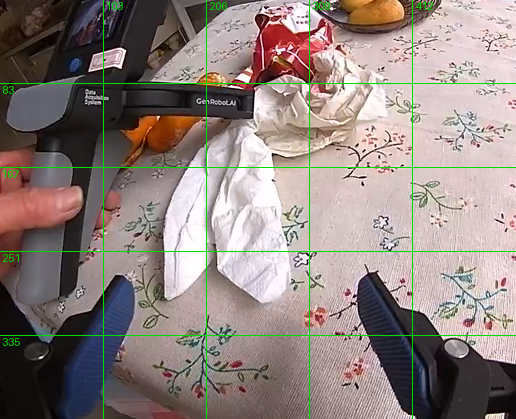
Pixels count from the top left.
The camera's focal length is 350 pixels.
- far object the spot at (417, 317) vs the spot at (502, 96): The spot at (502, 96).
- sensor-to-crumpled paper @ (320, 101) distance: 8.6 in.
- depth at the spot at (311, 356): 5.6 in.
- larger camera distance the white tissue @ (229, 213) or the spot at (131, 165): The spot at (131, 165).
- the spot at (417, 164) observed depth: 7.7 in.
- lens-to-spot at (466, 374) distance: 2.5 in.
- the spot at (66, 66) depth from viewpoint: 7.2 in.
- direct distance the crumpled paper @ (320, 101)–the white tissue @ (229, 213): 3.8 in.
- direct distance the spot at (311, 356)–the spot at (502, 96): 9.2 in.
